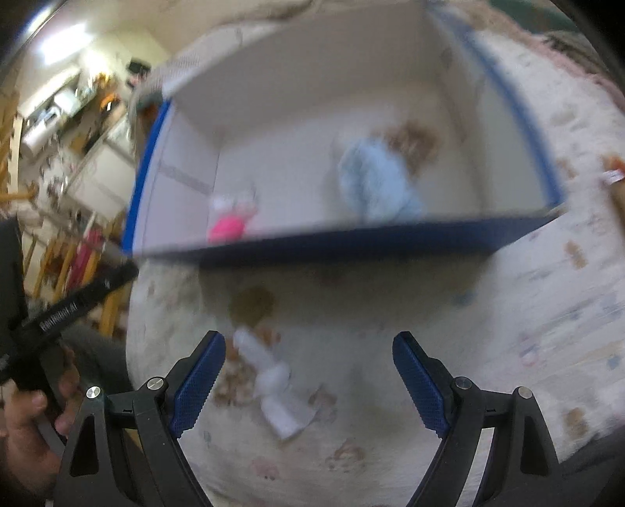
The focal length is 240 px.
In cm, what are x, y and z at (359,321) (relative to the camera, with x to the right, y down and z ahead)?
(3.8, 4.0, 18.3)

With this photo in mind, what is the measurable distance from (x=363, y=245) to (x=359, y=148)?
0.080 metres

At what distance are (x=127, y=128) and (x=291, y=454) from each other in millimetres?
3212

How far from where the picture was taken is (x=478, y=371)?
12.8 cm

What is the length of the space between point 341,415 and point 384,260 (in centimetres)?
12.9

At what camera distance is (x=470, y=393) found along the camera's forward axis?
0.199 ft

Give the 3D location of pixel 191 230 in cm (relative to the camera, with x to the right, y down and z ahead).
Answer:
(-15.5, -5.2, 28.3)

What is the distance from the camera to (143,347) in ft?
0.896

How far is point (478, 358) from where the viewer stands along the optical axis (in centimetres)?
13.2

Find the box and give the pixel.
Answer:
(351, 238)

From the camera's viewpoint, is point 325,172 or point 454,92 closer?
point 454,92

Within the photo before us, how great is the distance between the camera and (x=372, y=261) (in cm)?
19.9

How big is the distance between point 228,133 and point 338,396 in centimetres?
38.0

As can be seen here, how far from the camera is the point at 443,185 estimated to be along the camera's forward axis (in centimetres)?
18.4

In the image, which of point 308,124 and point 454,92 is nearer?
point 454,92

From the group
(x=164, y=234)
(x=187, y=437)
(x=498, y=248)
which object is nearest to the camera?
(x=498, y=248)

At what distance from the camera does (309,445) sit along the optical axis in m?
0.151

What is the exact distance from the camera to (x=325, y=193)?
233mm
